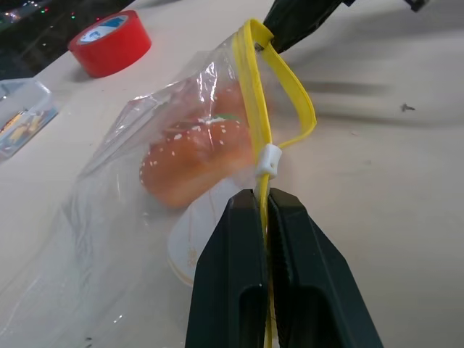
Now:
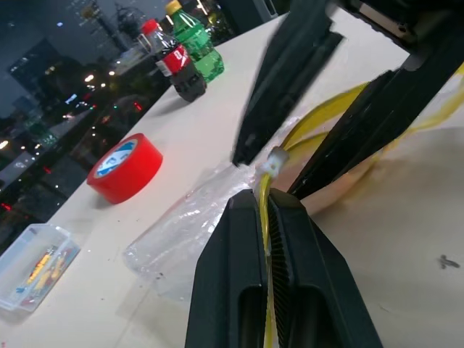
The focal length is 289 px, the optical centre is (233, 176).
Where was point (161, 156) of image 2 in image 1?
[150, 41]
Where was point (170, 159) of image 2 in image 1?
[158, 45]
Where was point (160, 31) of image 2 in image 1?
out of view
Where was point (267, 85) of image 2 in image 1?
moved
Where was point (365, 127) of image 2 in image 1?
moved
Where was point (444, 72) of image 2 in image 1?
moved
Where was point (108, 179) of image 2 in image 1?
[91, 49]
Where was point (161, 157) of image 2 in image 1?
[149, 43]
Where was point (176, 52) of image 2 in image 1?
out of view
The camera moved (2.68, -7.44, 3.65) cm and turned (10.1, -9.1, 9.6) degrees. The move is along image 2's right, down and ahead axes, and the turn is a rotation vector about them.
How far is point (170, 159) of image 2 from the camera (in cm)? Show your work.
Same point in image 1: (158, 45)
Lens distortion: small
Without the rotation = (158, 45) rotated by (-10.1, 9.1, -9.6) degrees = (193, 114)
Parallax in y = 114 - 159 = -45 px
Pixels from centre = 114 - 176 = -62 px
Depth = (focal length · move down - pixels from centre · move ahead) / parallax = (289 · (-7.44) - (-62) · 3.65) / (-45) = (-2150.16 - (-226.3)) / (-45) = -1923.86 / (-45) = 42.8 cm
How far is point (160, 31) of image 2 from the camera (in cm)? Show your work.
Same point in image 1: out of view, so can't triangulate
Depth by eye ≈ 49.0 cm
